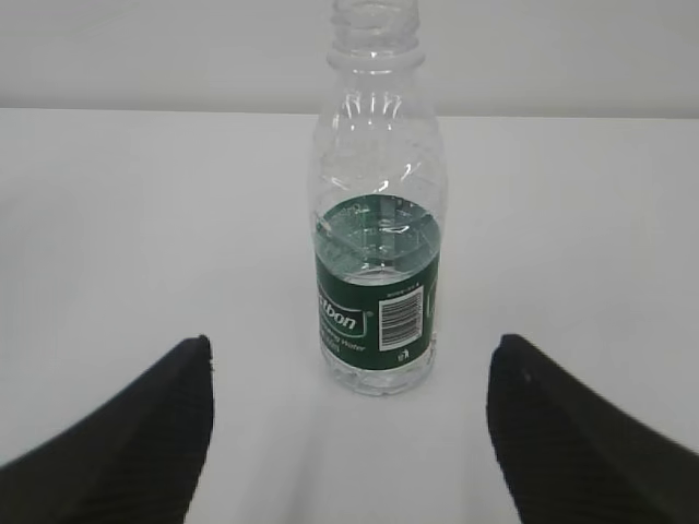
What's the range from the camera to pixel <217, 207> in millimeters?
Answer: Its depth is about 393 mm.
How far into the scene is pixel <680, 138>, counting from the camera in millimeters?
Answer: 445 mm or so.
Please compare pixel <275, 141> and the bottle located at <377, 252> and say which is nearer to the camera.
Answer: The bottle located at <377, 252> is the nearer one.
